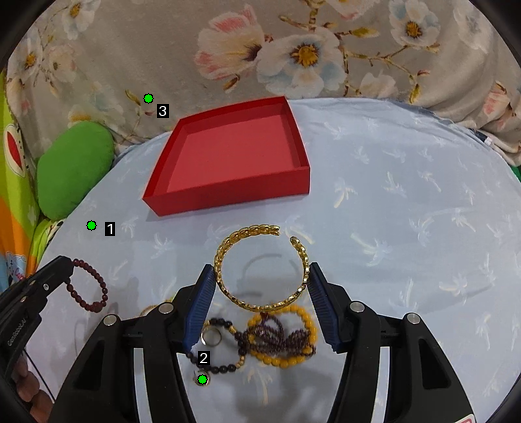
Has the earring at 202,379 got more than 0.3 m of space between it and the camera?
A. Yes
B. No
B
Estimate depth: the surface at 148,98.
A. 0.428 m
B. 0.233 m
A
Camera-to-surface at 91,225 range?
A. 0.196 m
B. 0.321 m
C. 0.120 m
B
